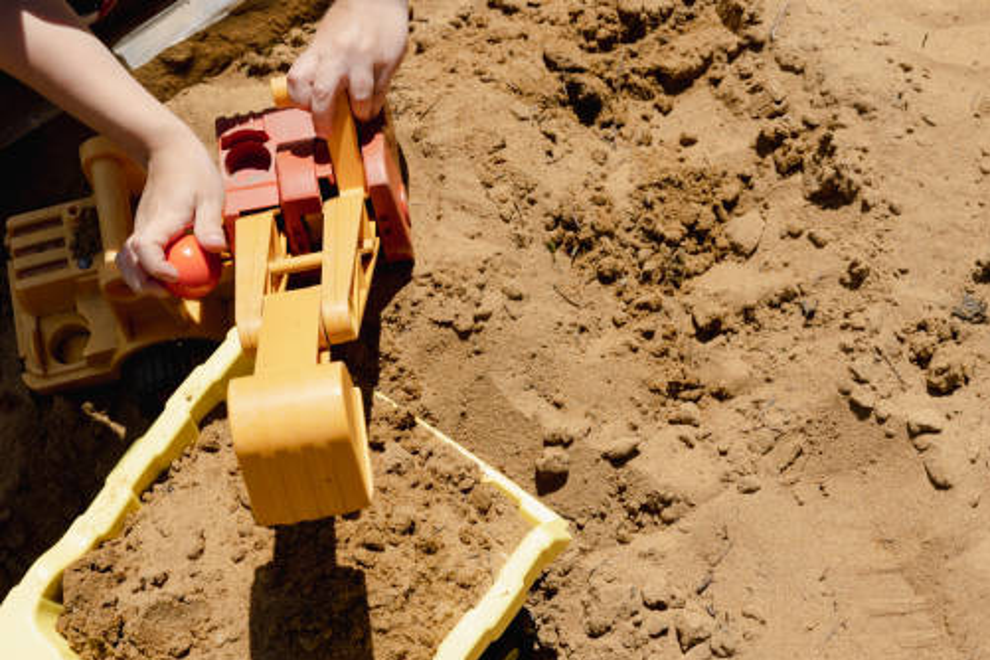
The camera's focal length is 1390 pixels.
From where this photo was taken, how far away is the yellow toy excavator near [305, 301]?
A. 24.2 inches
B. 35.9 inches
A

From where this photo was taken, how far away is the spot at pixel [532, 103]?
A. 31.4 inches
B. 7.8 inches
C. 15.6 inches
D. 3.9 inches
A

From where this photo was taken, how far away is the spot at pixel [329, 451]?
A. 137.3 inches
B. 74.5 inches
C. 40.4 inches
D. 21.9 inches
D

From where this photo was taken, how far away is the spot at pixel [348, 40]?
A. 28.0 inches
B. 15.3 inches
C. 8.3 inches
A

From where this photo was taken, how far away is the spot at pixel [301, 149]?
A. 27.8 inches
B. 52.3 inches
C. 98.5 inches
A

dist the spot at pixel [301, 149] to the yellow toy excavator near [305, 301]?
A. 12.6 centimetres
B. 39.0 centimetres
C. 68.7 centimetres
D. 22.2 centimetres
A

